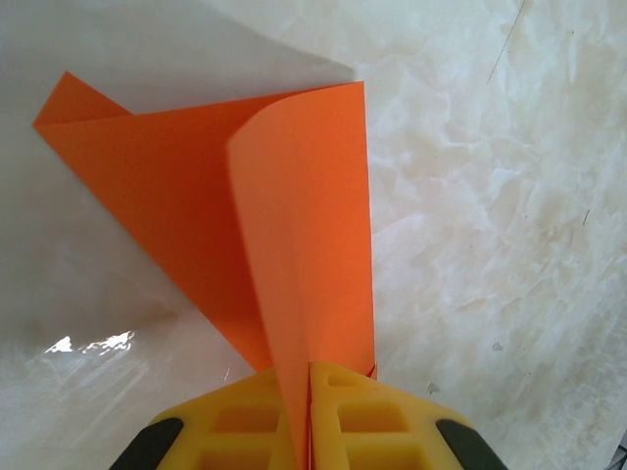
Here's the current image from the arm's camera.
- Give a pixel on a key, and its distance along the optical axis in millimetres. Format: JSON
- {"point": null, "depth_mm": null}
- Point to the paper, then give the depth in millimetres. Format: JSON
- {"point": [294, 215], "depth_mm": 114}
